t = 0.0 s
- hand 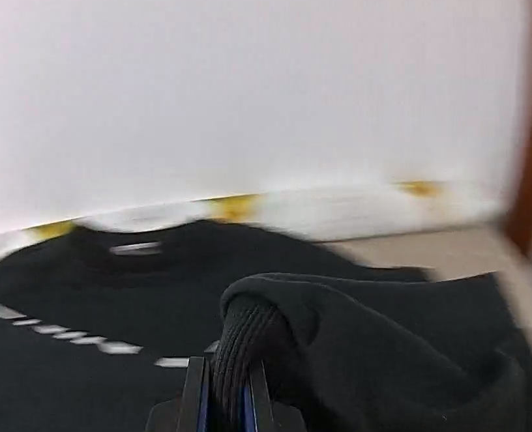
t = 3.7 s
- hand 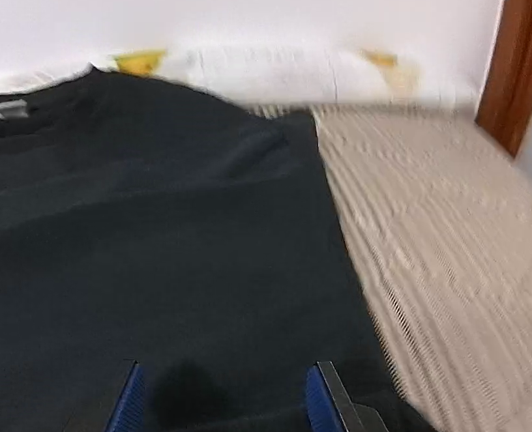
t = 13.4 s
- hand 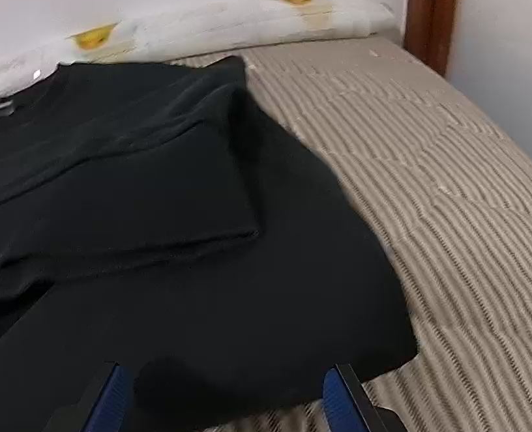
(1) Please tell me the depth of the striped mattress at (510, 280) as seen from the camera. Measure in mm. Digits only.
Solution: 204
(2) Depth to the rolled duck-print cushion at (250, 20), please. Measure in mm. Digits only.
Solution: 453
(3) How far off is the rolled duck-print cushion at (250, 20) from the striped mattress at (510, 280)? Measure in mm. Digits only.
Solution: 403
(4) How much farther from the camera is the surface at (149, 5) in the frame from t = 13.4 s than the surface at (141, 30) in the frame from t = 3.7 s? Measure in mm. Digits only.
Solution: 74
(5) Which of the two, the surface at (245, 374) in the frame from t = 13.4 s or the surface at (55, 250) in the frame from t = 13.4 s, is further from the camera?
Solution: surface at (55, 250) in the frame from t = 13.4 s
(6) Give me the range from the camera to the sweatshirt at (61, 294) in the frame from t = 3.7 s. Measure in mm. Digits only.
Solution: 174
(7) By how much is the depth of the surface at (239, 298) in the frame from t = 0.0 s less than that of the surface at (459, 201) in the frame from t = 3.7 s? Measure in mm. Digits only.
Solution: 161
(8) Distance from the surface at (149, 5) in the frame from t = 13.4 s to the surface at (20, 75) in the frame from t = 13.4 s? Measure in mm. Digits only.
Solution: 184
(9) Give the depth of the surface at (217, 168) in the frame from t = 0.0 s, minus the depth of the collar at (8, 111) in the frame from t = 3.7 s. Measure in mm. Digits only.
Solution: 225
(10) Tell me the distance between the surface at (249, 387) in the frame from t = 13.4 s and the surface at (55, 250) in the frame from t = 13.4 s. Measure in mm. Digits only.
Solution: 99
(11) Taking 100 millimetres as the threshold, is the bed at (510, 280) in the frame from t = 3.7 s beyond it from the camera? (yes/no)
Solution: Yes
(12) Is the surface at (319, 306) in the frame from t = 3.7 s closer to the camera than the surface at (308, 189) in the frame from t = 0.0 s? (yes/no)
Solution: Yes
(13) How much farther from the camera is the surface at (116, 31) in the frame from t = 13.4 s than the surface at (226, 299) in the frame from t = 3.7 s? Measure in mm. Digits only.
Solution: 253
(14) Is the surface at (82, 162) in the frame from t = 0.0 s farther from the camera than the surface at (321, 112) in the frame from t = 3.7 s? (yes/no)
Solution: Yes
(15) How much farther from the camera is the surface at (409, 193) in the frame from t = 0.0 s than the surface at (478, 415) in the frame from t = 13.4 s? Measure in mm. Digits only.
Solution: 383
